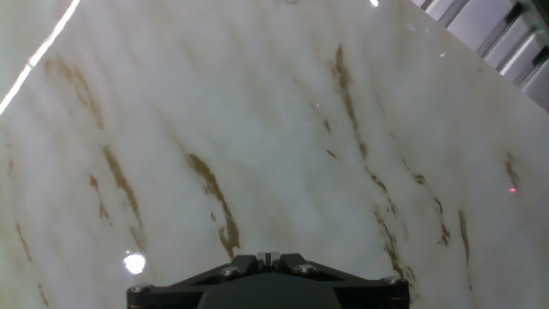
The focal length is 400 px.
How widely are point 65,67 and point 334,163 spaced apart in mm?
244

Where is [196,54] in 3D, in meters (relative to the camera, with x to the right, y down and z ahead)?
(-0.066, -0.085, 0.335)

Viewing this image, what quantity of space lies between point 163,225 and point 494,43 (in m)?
0.32

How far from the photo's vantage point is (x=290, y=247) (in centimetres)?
34.9

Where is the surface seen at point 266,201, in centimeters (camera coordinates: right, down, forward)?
(-0.7, 4.1, 34.6)

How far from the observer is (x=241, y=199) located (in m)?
0.35

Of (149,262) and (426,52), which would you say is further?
(149,262)

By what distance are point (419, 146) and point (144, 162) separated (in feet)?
0.77

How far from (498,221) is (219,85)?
0.26 meters

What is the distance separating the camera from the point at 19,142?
13.80 inches

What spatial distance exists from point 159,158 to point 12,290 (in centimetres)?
18.6

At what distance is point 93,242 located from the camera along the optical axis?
0.36 m

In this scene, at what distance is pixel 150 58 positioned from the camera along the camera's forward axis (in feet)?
1.11

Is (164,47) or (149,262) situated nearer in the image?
(164,47)

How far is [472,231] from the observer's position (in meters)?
0.34

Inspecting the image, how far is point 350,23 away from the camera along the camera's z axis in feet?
1.07

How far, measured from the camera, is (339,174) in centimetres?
34.1

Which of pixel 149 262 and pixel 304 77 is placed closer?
pixel 304 77

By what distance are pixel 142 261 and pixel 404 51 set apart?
289 mm

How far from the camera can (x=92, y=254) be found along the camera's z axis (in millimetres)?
359

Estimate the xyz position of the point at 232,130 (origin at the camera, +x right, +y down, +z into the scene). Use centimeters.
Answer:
(-3.6, -2.0, 34.1)
